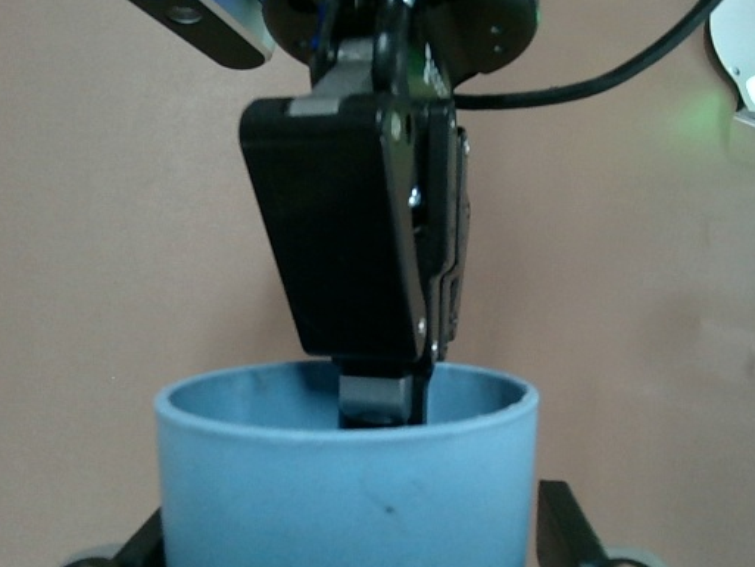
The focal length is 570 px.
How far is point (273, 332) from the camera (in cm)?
46.7
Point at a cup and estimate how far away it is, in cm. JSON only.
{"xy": [317, 533], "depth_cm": 9.9}
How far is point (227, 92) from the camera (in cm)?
48.2
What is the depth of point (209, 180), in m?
0.468
